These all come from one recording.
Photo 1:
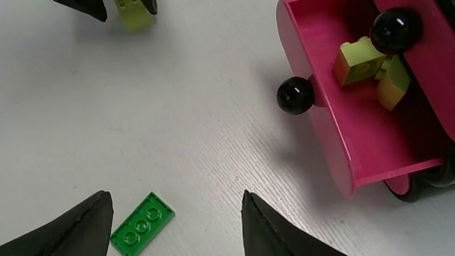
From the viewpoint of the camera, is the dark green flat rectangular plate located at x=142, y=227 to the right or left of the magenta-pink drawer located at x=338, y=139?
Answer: left
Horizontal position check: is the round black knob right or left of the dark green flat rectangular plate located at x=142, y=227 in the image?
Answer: right
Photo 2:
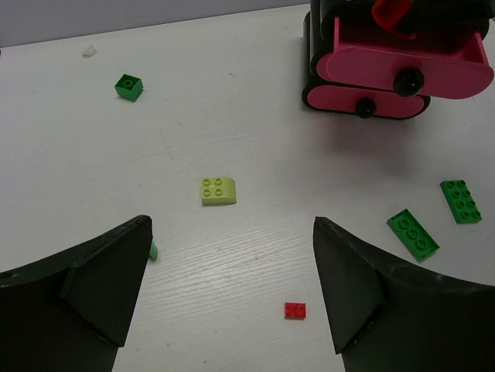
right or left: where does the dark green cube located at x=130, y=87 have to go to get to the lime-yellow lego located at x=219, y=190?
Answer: right
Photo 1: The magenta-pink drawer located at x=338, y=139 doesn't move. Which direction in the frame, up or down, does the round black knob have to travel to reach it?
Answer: down
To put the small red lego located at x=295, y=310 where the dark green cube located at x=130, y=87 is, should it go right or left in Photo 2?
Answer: left
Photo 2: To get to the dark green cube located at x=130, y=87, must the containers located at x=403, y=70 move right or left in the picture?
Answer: left
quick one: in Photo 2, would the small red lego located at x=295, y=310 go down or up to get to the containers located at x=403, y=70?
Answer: up
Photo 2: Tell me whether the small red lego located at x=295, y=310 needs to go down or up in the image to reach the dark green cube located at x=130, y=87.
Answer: up
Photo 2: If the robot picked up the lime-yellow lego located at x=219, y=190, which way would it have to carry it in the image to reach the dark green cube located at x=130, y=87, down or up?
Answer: up
